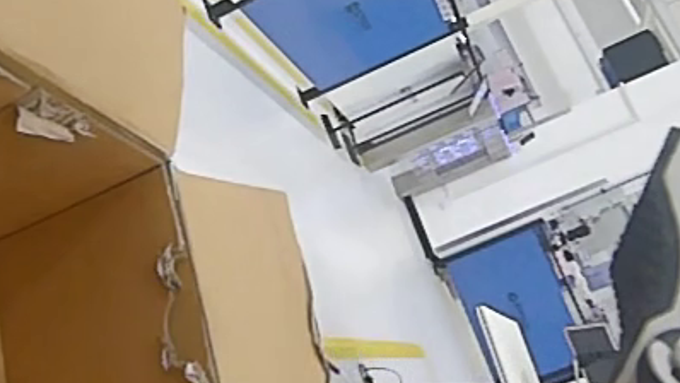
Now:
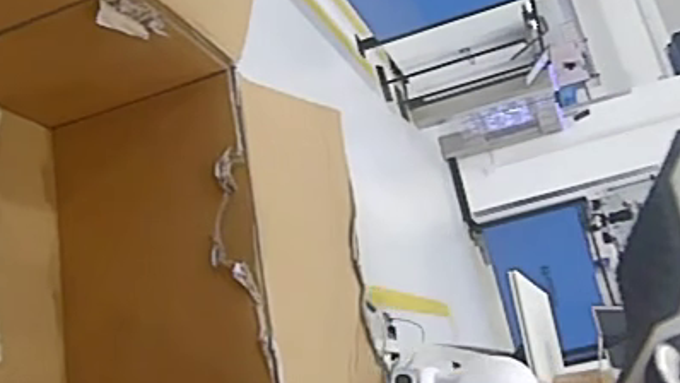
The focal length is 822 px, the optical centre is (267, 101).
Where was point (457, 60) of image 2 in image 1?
[399, 100]
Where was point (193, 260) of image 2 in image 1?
[143, 365]
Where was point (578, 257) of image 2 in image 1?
[543, 279]
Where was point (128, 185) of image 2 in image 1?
[69, 277]
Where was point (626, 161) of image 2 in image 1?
[576, 178]
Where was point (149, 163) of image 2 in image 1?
[87, 252]
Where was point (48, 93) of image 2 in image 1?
out of view
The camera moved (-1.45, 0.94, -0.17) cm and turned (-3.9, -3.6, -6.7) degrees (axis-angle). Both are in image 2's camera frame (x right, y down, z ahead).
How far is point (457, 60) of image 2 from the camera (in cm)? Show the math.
Match in image 1: (399, 100)
Lens distortion: small
Corrected for the turn = (399, 100) rotated by (3.9, 3.6, 6.7) degrees = (455, 62)
Parallax in x = 455 - 457 = -2 px, too small to triangulate
Estimated depth ~ 557.7 cm
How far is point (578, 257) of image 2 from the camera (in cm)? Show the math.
Match in image 1: (543, 279)
Lens distortion: small
Corrected for the turn = (543, 279) rotated by (3.9, 3.6, 6.7) degrees = (578, 259)
Parallax in y = 259 - 257 = 2 px, too small to triangulate
Estimated depth ~ 670.3 cm
